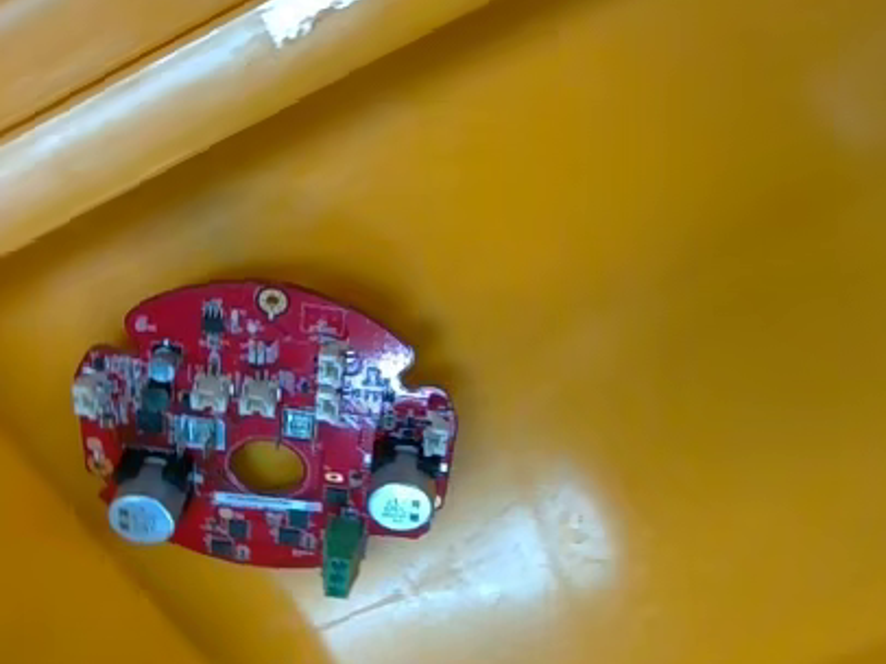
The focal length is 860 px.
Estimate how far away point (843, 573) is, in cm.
25.9
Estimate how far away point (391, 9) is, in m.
0.12
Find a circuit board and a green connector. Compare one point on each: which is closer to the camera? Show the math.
Circuit board: at (190, 383), depth ≈ 20.3 cm
Green connector: at (343, 542), depth ≈ 22.3 cm
Compare the depths: 20.3 < 22.3
Answer: circuit board
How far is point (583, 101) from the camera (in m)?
0.19
